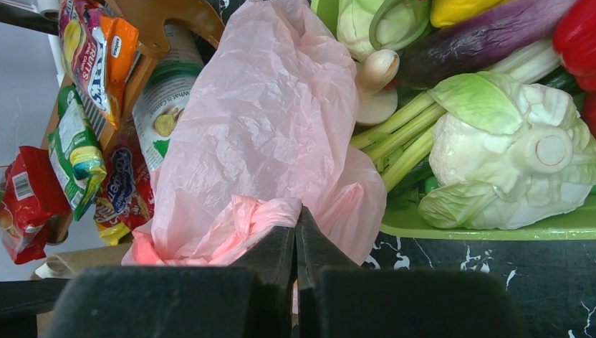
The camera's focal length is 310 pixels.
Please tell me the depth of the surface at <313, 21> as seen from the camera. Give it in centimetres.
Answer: 26.6 cm
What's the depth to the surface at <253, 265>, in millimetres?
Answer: 79 mm
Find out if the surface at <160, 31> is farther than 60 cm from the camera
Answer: nope
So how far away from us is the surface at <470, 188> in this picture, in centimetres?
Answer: 22.3 cm
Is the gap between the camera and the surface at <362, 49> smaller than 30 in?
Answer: yep
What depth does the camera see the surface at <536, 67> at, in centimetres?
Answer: 24.6 cm
